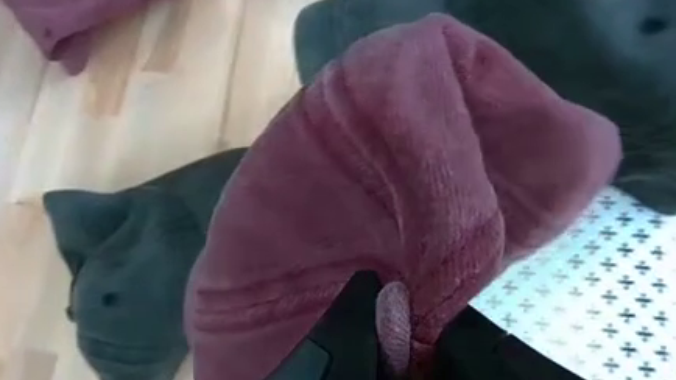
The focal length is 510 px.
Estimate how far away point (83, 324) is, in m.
0.366
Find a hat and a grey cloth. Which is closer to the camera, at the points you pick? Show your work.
Hat: pixel (623, 11), depth ≈ 19.3 cm
Grey cloth: pixel (131, 231), depth ≈ 37.9 cm
Compare the depths: 19.3 < 37.9
Closer to the camera: hat
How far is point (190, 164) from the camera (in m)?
0.438
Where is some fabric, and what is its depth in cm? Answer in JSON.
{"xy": [426, 165], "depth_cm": 9.3}
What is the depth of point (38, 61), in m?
0.494
